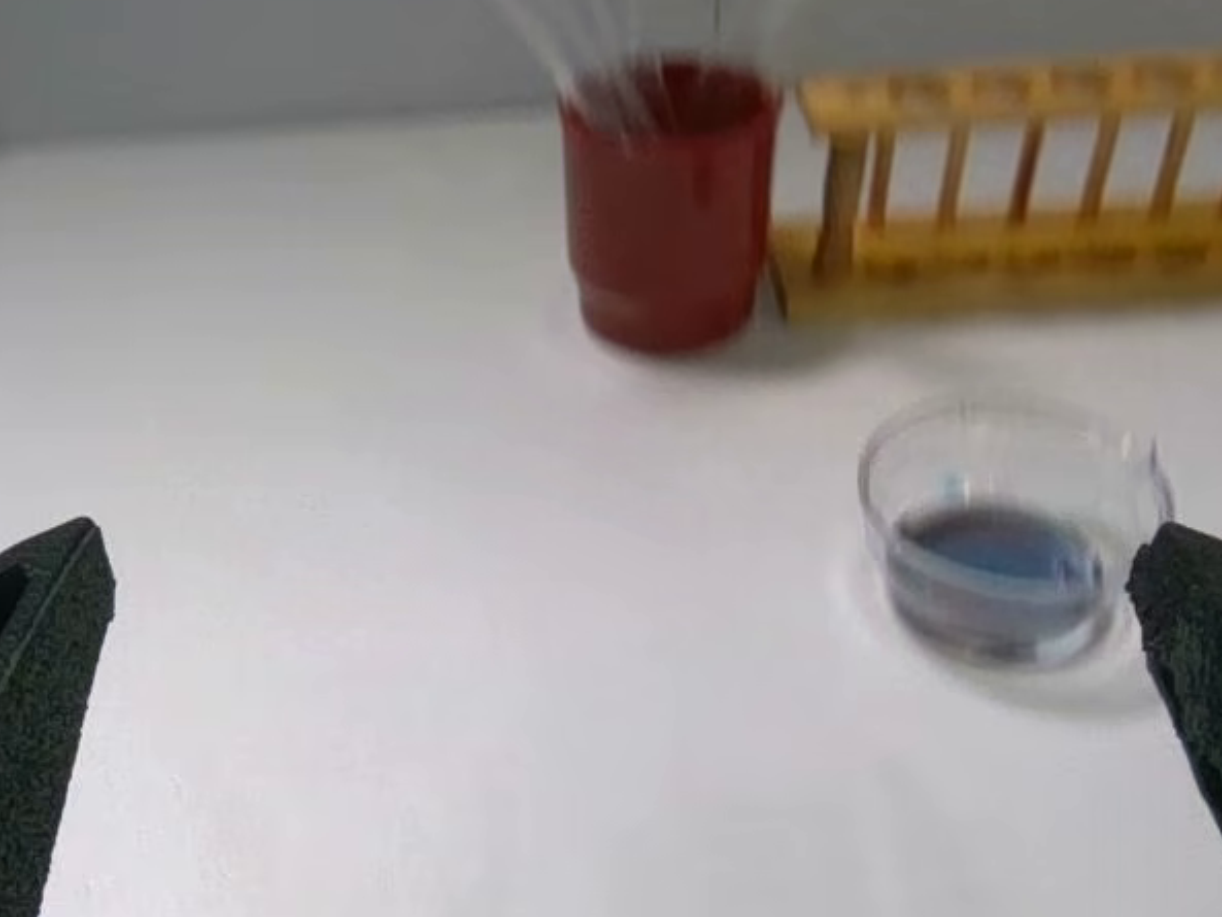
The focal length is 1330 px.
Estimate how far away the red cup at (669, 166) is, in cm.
50.4
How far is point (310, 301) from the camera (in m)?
0.555
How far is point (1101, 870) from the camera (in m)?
0.335
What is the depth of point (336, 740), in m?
0.384
